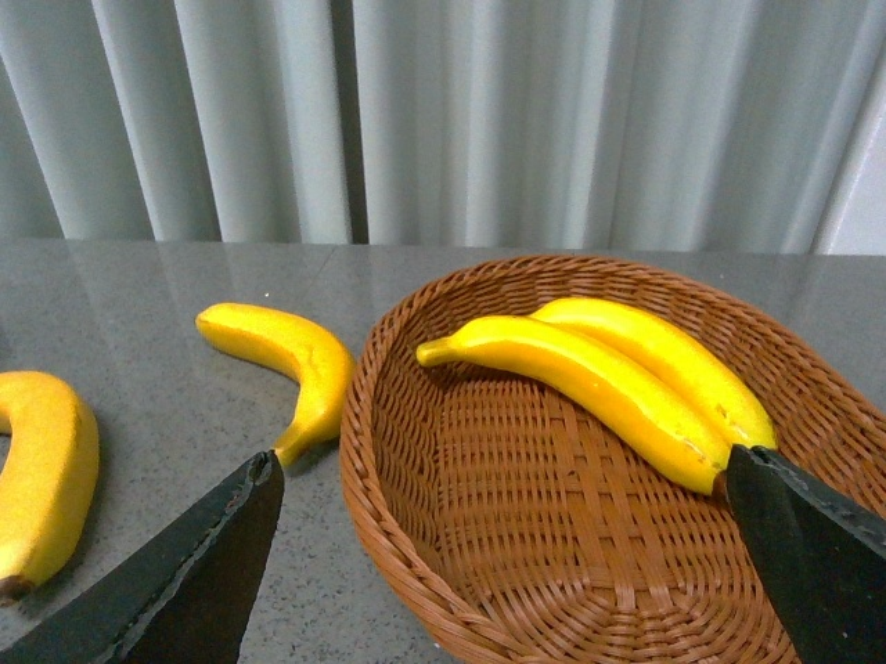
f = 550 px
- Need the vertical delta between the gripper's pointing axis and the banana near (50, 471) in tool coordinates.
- 12.5 cm down
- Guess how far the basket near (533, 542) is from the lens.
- Approx. 26.6 cm
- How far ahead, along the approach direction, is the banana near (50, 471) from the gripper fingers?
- Approx. 12.7 cm
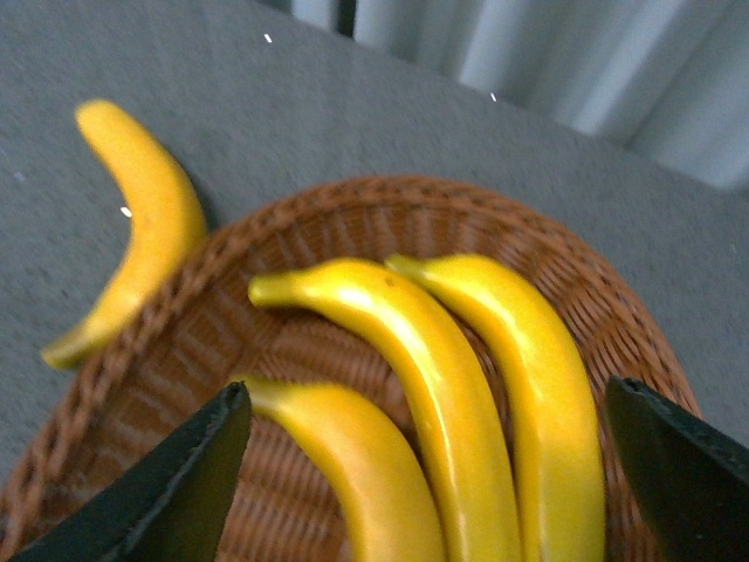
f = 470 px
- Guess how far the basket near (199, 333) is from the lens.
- Approx. 22.3 cm
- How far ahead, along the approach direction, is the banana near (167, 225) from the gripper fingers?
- Approx. 16.4 cm
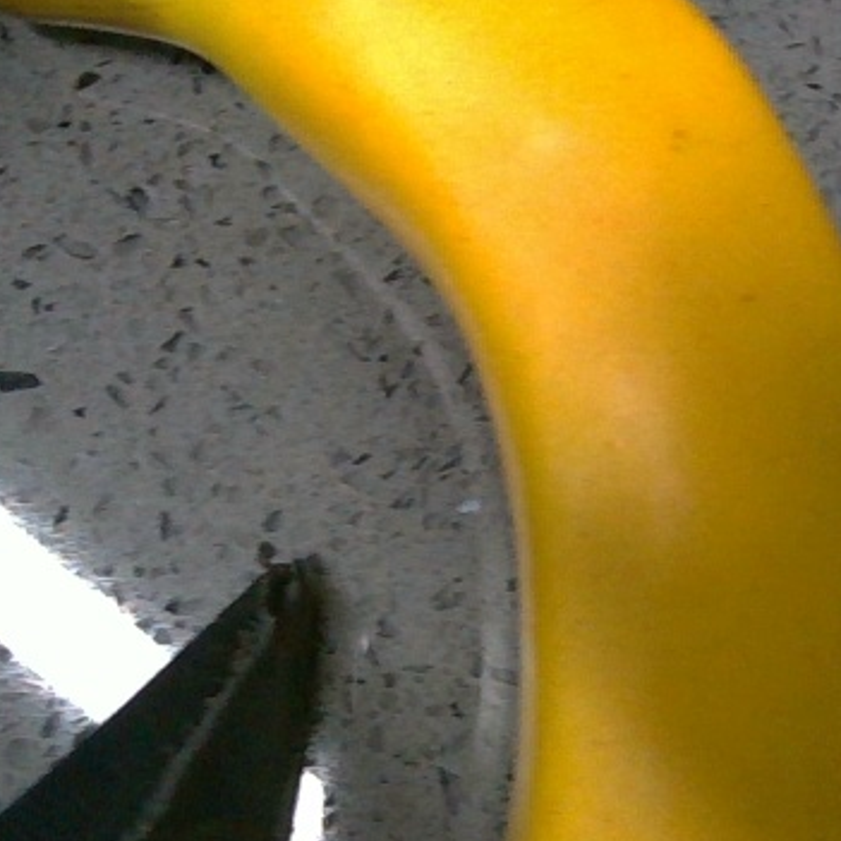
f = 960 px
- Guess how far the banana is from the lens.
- Approx. 8.1 cm
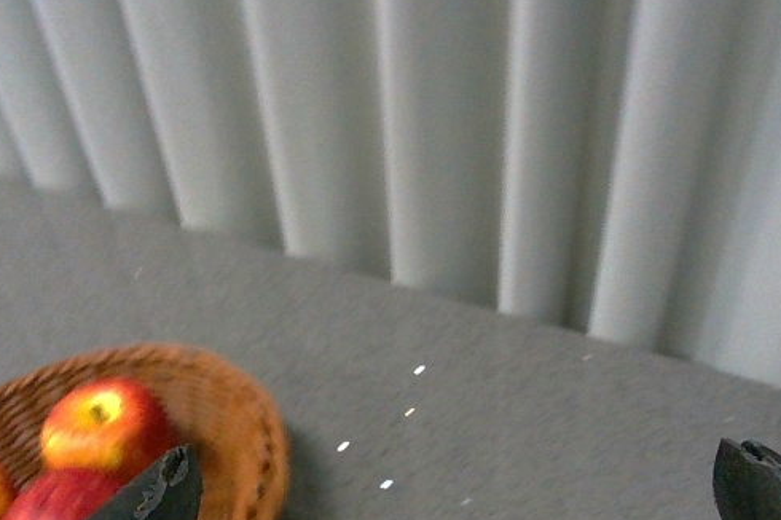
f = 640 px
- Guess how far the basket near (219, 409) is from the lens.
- Approx. 39.7 cm
